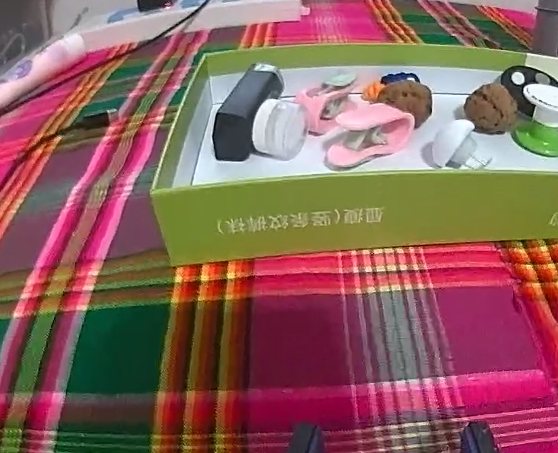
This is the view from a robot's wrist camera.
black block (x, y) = column 238, row 120
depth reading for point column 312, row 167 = 22 centimeters
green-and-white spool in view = true
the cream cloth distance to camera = can't see any cream cloth
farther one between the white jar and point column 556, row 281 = the white jar
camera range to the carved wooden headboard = no carved wooden headboard in this image
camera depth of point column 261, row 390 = 14 centimeters
